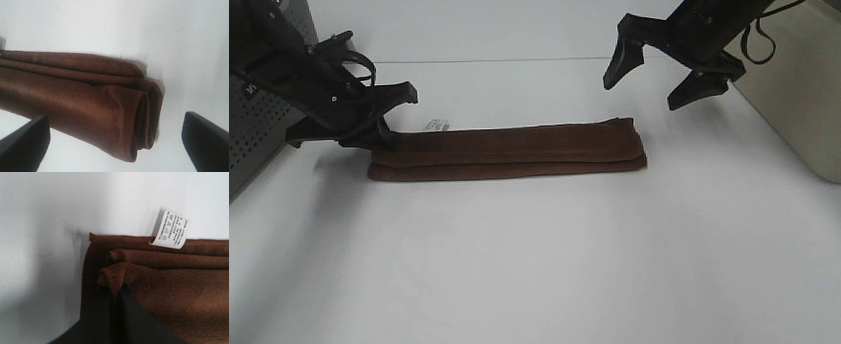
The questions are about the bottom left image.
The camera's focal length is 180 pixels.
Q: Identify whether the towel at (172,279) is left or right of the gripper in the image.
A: Going by the photo, right.
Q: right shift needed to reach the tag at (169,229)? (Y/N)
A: Y
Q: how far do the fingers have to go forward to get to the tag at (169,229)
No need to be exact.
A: About 3 centimeters.
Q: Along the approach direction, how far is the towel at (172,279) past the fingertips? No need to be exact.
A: 1 centimeter forward.
